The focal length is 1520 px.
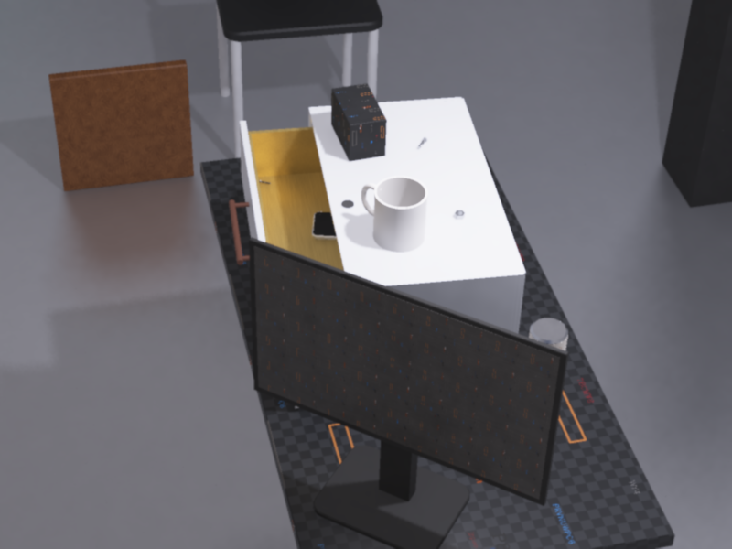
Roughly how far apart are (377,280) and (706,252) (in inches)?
75.36

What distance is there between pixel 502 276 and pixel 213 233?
180.0cm

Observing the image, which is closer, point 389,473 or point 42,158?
point 389,473

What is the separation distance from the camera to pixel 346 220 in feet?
8.449

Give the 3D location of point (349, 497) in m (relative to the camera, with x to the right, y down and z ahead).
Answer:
(-0.026, 0.362, 2.467)

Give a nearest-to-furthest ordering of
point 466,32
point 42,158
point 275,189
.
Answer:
point 275,189 → point 42,158 → point 466,32

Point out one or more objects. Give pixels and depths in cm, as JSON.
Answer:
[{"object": "box", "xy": [359, 122], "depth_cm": 265.7}, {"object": "mug", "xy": [398, 212], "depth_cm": 245.9}]

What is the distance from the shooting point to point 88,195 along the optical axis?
14.006 ft

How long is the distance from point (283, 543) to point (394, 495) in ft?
3.052

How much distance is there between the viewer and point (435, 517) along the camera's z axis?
243.9cm

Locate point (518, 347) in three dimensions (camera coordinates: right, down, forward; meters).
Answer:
(0.213, 0.102, 2.126)

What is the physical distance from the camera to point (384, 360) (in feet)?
7.464

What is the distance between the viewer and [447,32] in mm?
4972

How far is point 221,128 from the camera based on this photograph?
4530 mm

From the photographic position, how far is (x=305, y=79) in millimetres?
4743

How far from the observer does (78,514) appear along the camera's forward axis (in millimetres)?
3389

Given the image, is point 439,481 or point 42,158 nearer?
point 439,481

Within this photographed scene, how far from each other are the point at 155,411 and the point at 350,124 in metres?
1.245
